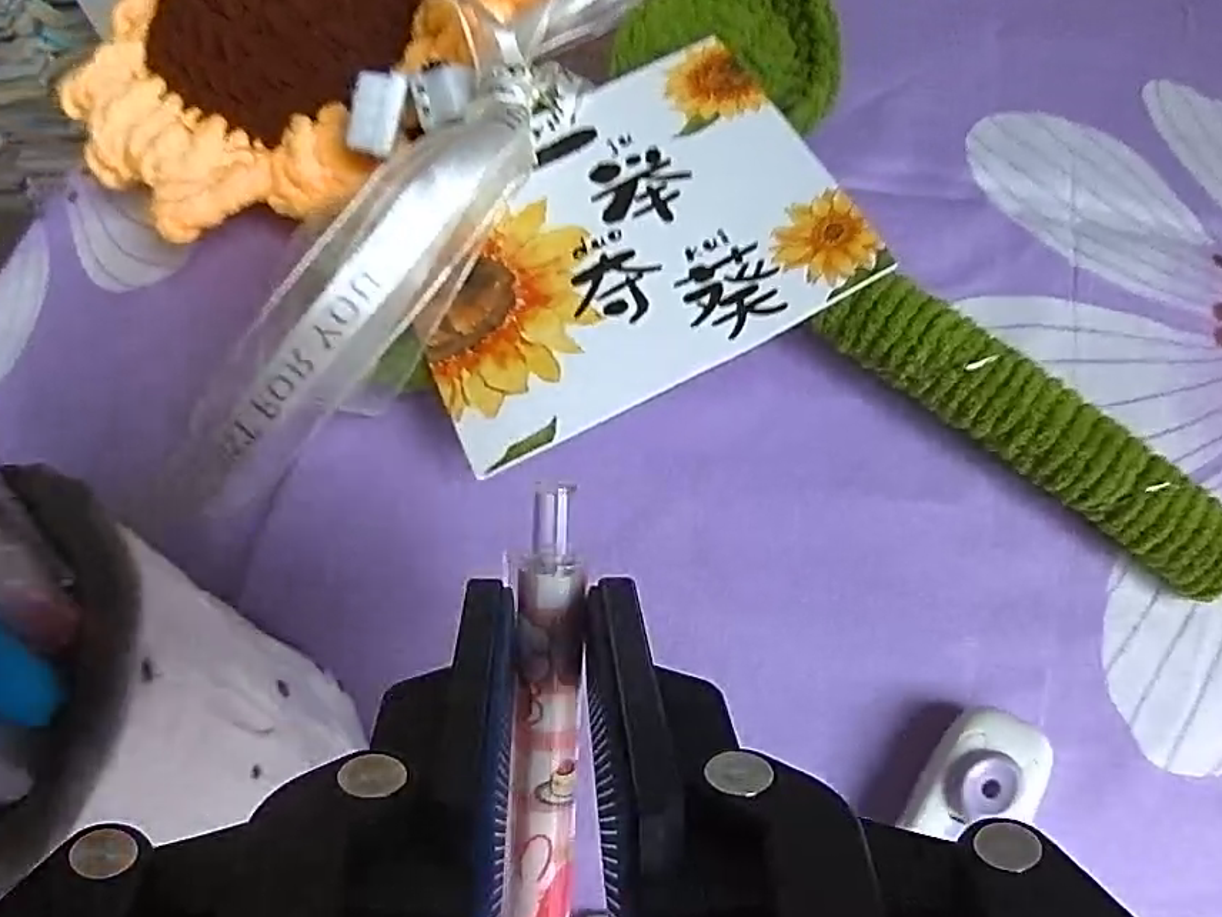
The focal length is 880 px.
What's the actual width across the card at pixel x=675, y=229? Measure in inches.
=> The width of the card at pixel x=675, y=229 is 4.1 inches.
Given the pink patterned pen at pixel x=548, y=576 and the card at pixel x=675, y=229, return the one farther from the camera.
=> In this photo, of the pink patterned pen at pixel x=548, y=576 and the card at pixel x=675, y=229, the more distant one is the card.
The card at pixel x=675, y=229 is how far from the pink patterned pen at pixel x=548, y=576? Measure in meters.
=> The distance from the pink patterned pen at pixel x=548, y=576 to the card at pixel x=675, y=229 is 0.114 meters.
